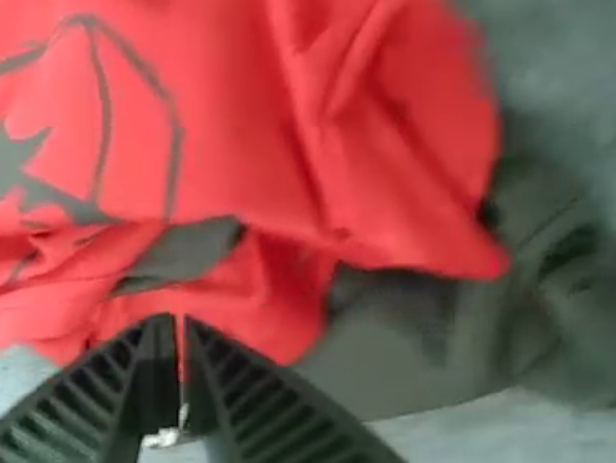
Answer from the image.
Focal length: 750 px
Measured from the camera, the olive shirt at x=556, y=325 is 24.7 centimeters away.
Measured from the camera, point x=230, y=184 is 19.8 centimeters away.
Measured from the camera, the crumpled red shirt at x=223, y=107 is 20.3 centimeters away.
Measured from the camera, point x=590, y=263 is 24.0 centimeters away.
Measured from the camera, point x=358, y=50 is 21.2 centimeters away.
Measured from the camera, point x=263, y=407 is 10.6 centimeters away.
